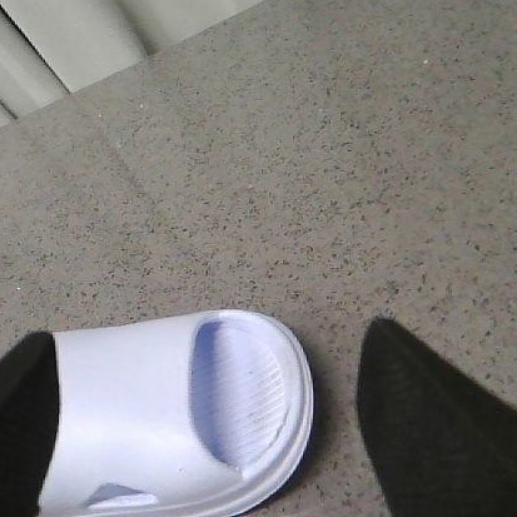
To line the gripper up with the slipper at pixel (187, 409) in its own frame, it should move 9 mm left and 100 mm down.
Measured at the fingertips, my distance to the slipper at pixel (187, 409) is 149 mm.
